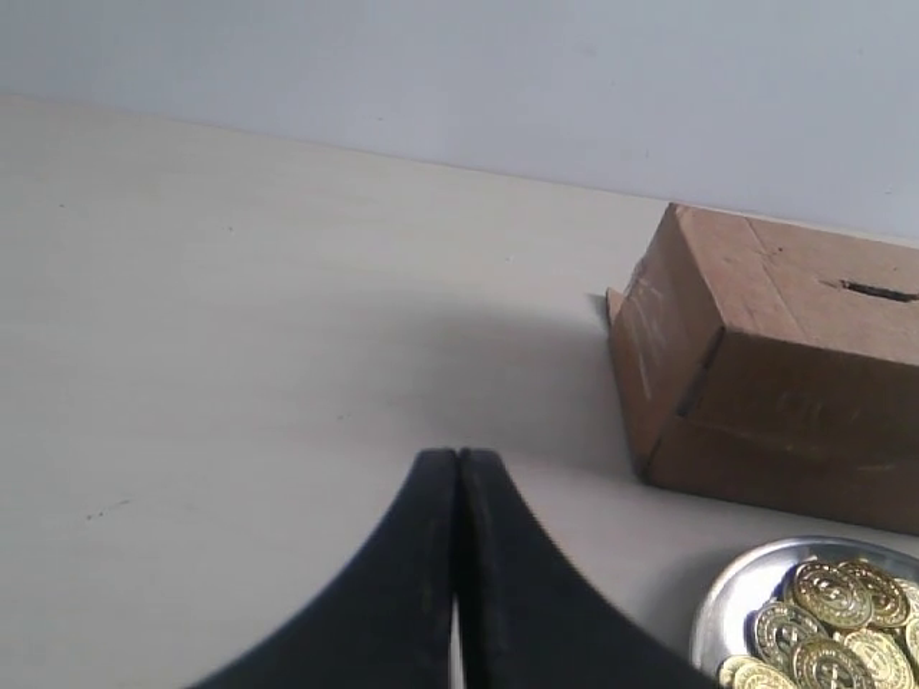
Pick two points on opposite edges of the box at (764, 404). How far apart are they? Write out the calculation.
Real size ≈ 16.6 cm
Endpoints: (746, 502), (798, 226)
Size in the image = √((798 − 746)² + (502 − 226)²) = 281 px
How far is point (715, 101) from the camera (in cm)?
65.5
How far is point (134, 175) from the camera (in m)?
0.56
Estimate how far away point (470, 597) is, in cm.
9.0
